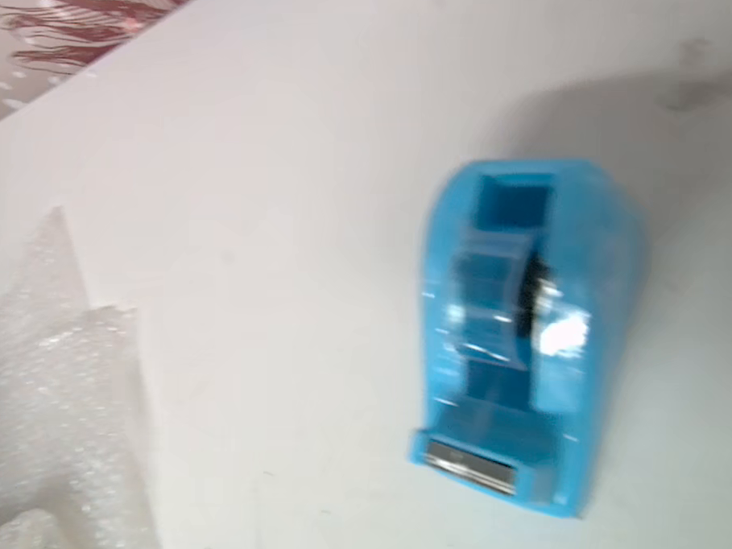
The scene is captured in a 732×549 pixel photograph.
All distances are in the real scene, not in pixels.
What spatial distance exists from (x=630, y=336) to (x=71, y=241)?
1.168 ft

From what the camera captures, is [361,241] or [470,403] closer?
[470,403]

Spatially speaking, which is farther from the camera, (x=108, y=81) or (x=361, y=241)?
(x=108, y=81)

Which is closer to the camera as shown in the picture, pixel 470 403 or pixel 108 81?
pixel 470 403

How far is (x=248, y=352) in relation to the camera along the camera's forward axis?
26.6 cm

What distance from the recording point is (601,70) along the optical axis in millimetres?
211

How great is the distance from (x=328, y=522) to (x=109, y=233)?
0.24 m

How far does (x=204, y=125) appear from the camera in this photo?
317 millimetres

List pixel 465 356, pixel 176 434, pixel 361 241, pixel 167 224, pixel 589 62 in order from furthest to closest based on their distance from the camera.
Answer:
pixel 167 224 → pixel 176 434 → pixel 361 241 → pixel 589 62 → pixel 465 356

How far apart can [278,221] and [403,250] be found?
0.07 m

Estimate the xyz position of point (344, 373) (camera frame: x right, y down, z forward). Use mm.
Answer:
(-11, 40, 236)

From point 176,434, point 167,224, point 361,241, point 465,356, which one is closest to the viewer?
point 465,356

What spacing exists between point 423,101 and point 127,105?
23.4 centimetres

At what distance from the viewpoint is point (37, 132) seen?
436 mm

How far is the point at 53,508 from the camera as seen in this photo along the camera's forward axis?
0.31 metres

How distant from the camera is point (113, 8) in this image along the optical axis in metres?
0.40

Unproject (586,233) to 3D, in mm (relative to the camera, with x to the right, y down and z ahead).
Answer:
(56, -10, 159)

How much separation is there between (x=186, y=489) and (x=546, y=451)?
185 millimetres

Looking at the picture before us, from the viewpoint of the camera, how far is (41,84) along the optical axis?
0.48 meters

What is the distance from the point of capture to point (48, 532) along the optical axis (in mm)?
282

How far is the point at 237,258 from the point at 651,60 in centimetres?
18.8

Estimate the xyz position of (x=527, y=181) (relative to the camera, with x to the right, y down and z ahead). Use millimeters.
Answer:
(46, -26, 175)

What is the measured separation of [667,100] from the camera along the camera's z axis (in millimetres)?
198
